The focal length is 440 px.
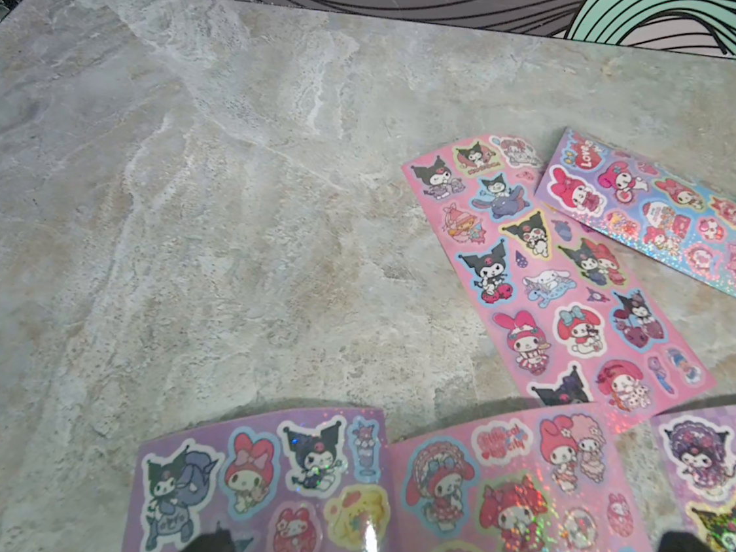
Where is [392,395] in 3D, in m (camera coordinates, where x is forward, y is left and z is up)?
(0.180, -0.011, -0.046)

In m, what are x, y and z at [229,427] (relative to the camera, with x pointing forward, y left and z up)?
(0.167, 0.048, -0.051)

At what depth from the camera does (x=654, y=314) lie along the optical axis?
0.644 ft

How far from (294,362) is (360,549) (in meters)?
0.073

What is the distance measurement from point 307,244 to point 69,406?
110 mm

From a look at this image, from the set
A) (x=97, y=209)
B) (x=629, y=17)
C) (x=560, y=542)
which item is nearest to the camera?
(x=560, y=542)

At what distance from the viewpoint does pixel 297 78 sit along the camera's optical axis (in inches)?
12.17

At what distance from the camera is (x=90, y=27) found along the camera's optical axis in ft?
1.098

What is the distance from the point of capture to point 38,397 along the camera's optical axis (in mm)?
186

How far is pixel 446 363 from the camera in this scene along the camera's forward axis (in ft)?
0.612

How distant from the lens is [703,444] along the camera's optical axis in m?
0.157

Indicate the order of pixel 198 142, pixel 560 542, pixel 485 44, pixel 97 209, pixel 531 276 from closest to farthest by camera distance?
1. pixel 560 542
2. pixel 531 276
3. pixel 97 209
4. pixel 198 142
5. pixel 485 44

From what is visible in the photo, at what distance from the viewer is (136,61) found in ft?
1.032

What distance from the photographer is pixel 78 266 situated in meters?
0.221

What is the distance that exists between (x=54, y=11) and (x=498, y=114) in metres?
0.302

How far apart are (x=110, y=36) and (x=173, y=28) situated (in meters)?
0.037

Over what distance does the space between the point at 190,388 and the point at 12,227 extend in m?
0.121

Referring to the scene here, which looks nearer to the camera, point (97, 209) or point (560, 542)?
point (560, 542)

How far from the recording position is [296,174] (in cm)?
25.6

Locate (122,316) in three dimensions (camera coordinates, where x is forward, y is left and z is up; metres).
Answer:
(0.205, 0.100, -0.017)

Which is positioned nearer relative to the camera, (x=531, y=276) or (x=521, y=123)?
(x=531, y=276)

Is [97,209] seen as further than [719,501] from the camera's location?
Yes

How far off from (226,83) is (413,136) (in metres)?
0.123
